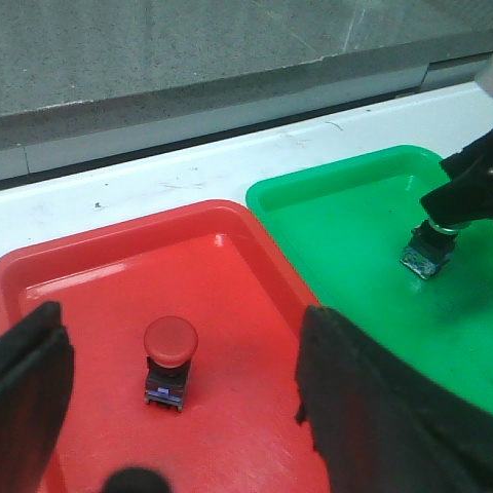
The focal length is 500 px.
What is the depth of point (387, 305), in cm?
47.7
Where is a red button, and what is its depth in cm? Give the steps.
Position in the image: (172, 338)
Opposite edges: (144, 342), (197, 342)
Size in pixels = 197 - 144 = 53 px
True size ~ 3.7 cm
Distance = focal length * true size / size in pixels = 500 * 3.7 / 53 = 34.9 cm
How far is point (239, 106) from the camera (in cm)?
62.4
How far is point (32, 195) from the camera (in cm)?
55.4
